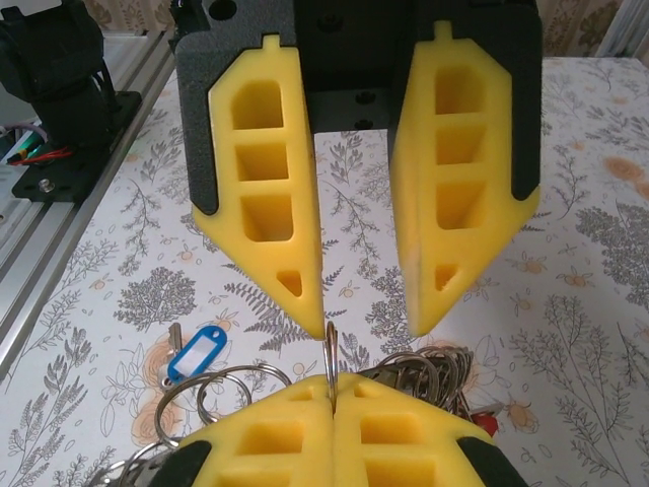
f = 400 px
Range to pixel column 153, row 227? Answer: 37 centimetres.
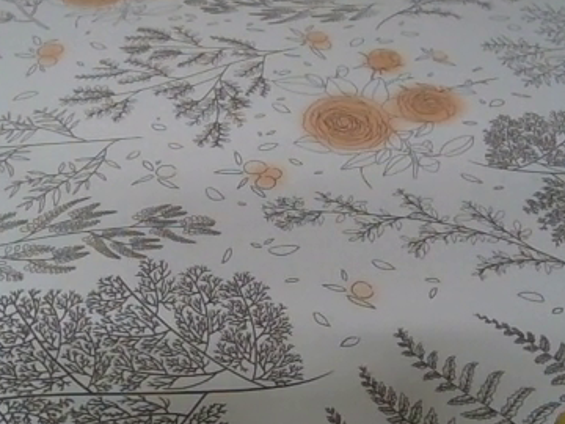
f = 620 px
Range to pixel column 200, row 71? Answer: 30 centimetres.
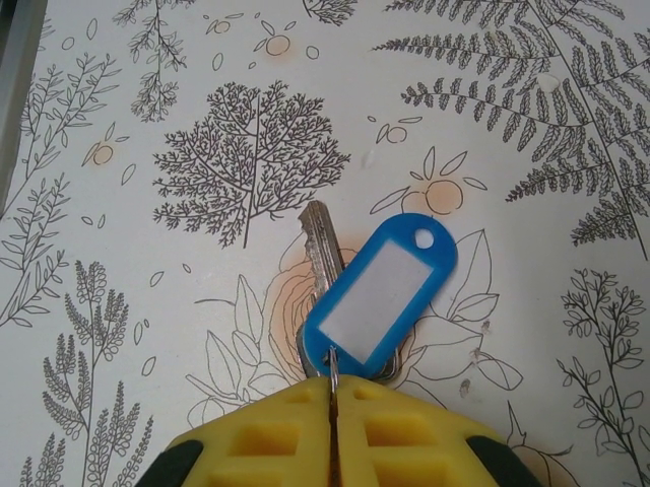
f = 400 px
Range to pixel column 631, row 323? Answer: 9 centimetres.
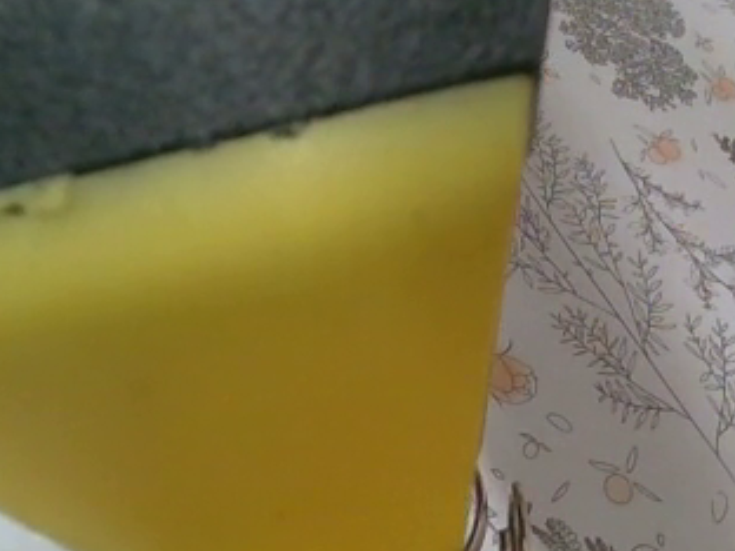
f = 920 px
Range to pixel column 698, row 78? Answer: 38 centimetres.
